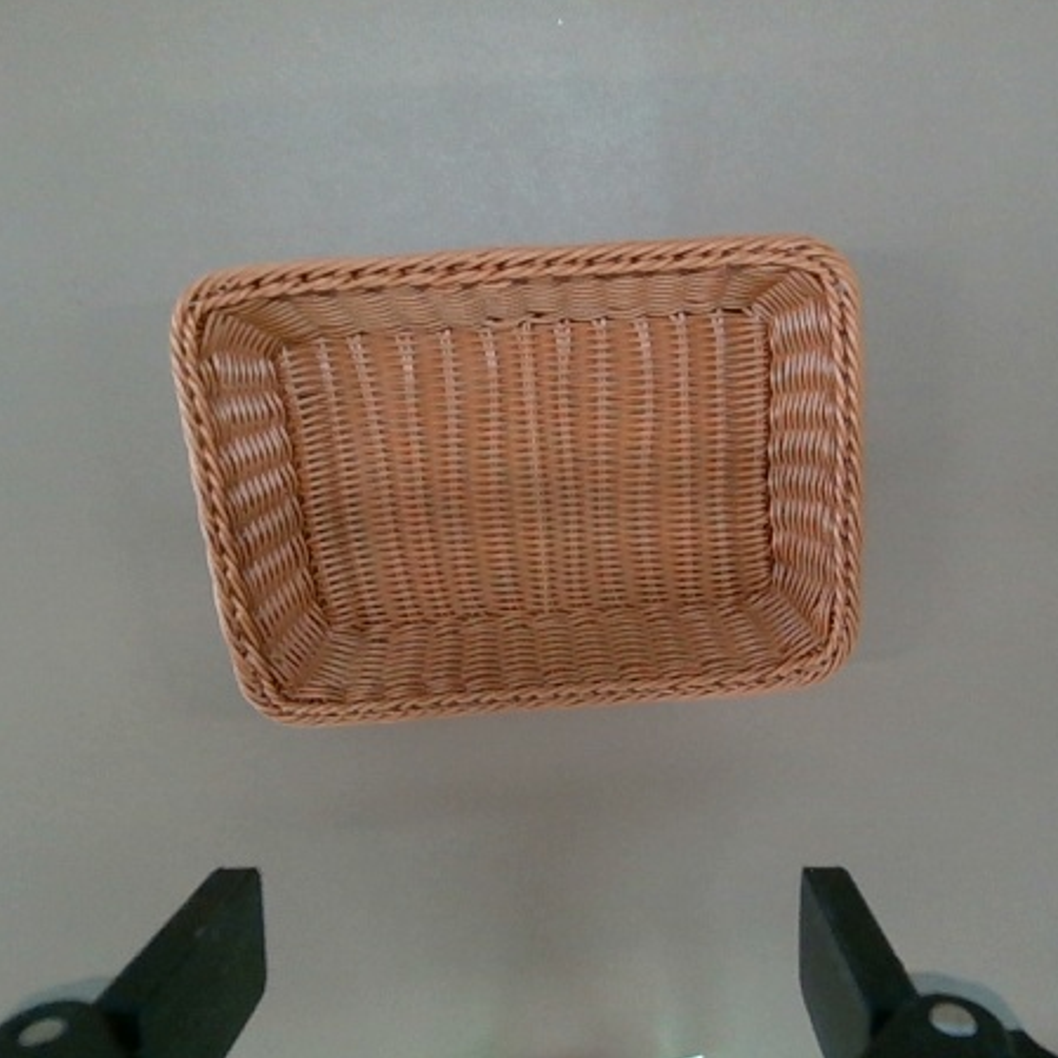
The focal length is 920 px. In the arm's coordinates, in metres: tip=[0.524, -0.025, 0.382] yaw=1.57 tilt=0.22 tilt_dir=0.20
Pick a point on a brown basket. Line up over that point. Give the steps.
Brown basket: pixel (503, 479)
Spot straight below the gripper: (542, 455)
Error right in the picture ~ -0.023 m
Error up in the picture ~ -0.013 m
Picture right, in the arm's axes = (cos(yaw), sin(yaw)) = (cos(1.57), sin(1.57)) = (0.001, 1.000)
Picture up, in the arm's axes = (-sin(yaw), cos(yaw)) = (-1.000, 0.001)
Move = error right * picture right + error up * picture up = -0.023 * (0.001, 1.000) + (-0.013) * (-1.000, 0.001) = (0.013, -0.023) m
Target = tip + move = (0.524, -0.025) + (0.013, -0.023) = (0.537, -0.048) m
Distance to move = sqrt(0.013**2 + (-0.023)**2) = 0.026 m
Lined up to begin with (within 0.02 m)? 0.026 >= 0.02, so no
